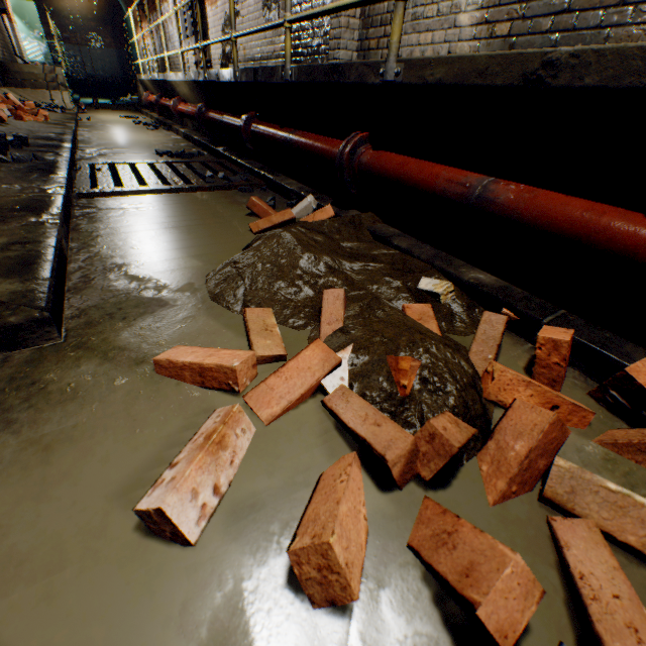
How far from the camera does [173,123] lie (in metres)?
7.04

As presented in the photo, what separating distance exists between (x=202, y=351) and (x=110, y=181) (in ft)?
9.30

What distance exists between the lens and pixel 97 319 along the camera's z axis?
131cm

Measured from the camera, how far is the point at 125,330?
126 centimetres

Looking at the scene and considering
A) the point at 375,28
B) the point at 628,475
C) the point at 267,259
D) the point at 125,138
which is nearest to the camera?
the point at 628,475

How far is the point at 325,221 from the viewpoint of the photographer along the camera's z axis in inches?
84.4

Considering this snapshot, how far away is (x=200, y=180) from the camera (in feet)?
10.7

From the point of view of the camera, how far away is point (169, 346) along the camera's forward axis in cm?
120

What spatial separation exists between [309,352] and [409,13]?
12.3 ft

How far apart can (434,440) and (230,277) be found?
1.13m

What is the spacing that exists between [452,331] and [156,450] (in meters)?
1.18

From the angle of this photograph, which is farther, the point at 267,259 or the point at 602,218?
the point at 267,259

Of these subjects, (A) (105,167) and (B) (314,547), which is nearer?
(B) (314,547)

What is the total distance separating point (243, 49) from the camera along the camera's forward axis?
625 centimetres

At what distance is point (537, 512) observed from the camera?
2.59 ft

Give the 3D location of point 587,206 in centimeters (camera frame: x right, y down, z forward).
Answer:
(98, -43, 119)

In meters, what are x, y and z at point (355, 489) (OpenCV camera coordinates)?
(0.08, 0.39, 0.76)

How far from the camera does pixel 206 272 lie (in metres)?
1.71

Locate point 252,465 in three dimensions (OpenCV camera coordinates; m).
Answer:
(-0.18, 0.37, 0.84)

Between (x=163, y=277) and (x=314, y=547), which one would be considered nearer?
(x=314, y=547)

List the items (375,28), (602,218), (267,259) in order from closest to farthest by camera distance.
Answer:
(602,218)
(267,259)
(375,28)

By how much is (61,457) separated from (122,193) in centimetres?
258

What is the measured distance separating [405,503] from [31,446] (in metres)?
0.97
